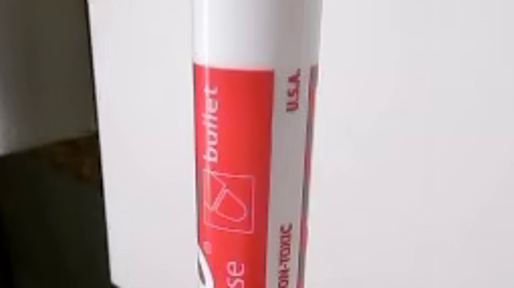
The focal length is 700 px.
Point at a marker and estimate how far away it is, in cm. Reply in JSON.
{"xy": [259, 268], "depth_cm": 13.2}
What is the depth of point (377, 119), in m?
0.319
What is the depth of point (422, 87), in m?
0.296
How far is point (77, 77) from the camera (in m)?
0.752
